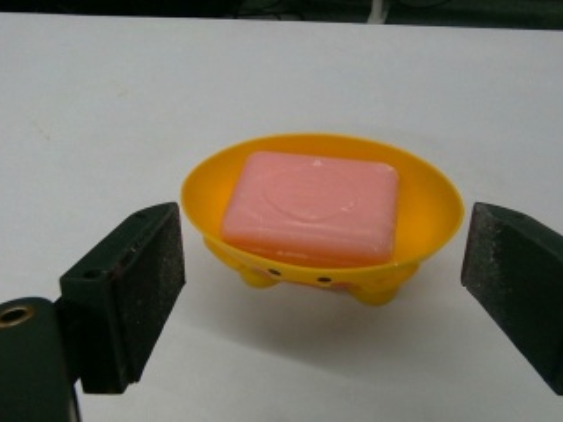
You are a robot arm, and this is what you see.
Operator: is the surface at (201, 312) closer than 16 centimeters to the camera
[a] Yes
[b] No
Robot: [b] No
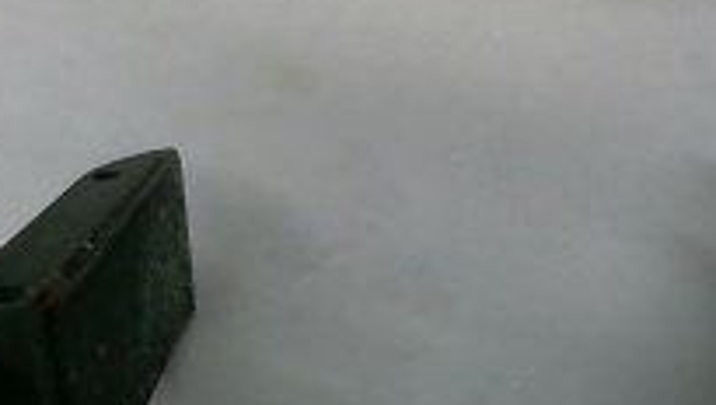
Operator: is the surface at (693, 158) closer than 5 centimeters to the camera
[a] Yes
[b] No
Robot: [b] No
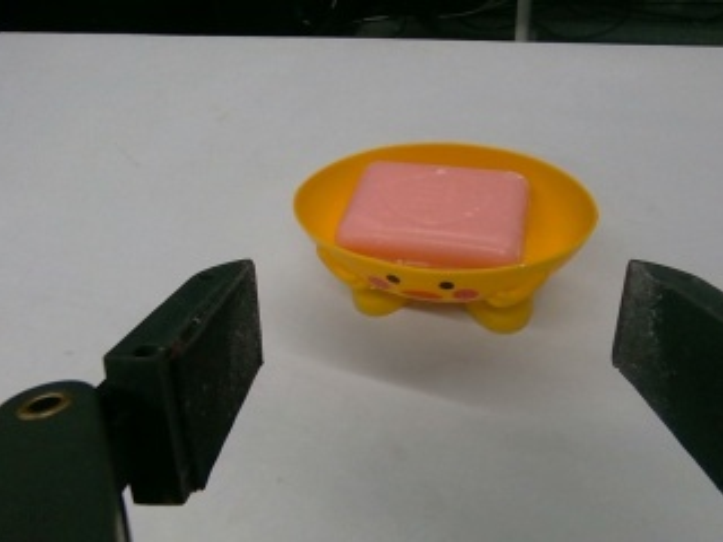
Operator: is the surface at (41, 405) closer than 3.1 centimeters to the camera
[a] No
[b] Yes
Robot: [a] No
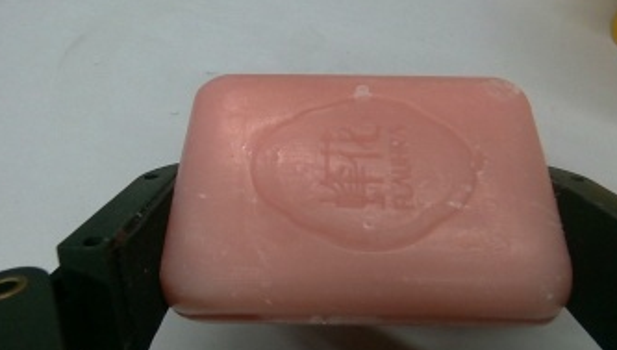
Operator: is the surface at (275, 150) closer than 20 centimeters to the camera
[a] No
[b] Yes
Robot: [b] Yes
